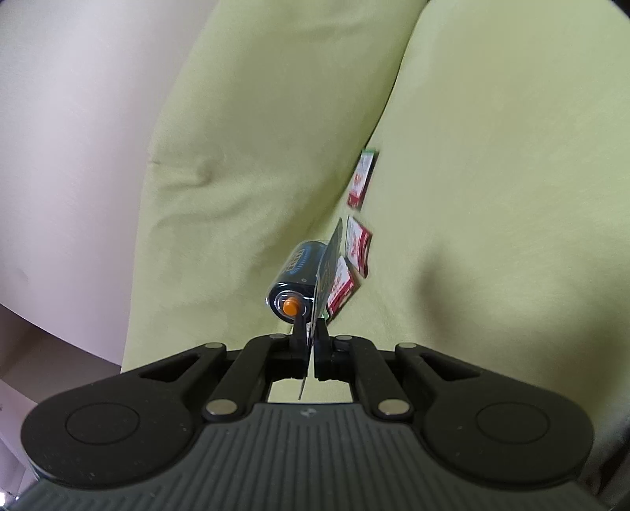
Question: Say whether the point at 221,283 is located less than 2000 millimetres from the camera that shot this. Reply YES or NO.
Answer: YES.

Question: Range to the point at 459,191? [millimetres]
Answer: ~280 millimetres.

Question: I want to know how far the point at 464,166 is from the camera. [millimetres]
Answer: ~280 millimetres.

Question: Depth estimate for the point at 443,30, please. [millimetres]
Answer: ~368 millimetres.

